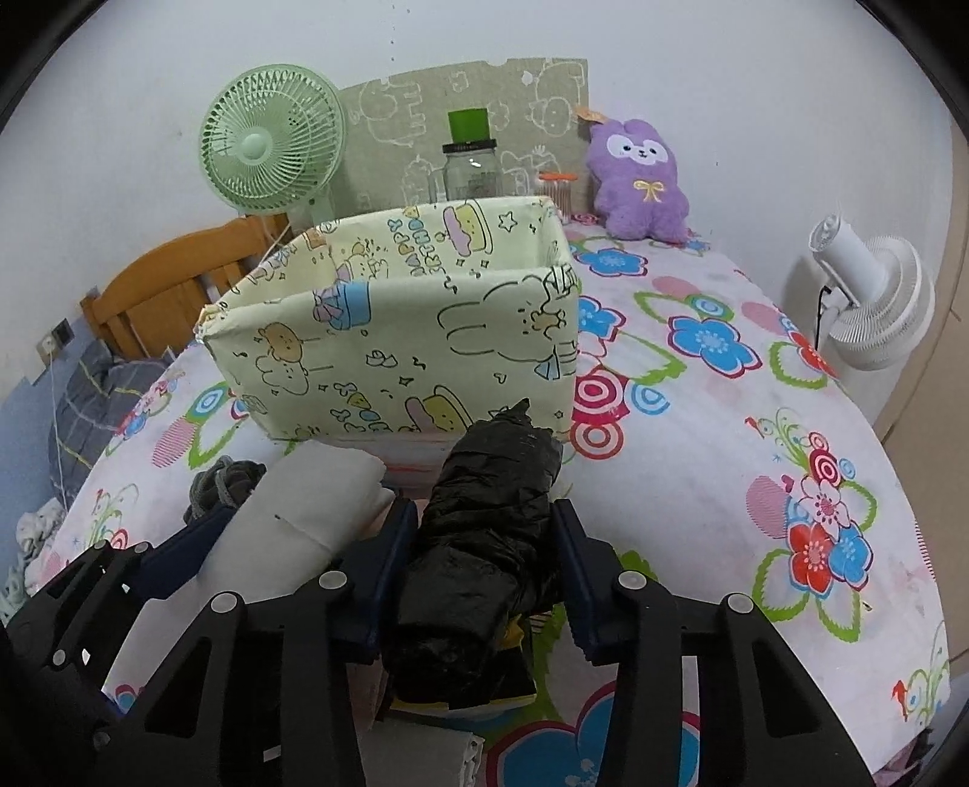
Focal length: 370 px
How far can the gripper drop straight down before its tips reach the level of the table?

3.7cm

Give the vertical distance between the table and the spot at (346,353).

6.7cm

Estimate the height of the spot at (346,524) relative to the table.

5.6cm

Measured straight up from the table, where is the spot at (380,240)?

7.8cm

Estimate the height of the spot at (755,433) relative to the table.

0.0cm

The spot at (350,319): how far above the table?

8.5cm

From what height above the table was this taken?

15.2cm

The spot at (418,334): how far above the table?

7.3cm

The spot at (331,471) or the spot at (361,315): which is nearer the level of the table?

The spot at (331,471)

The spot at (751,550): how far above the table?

0.0cm

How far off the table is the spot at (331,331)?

8.0cm

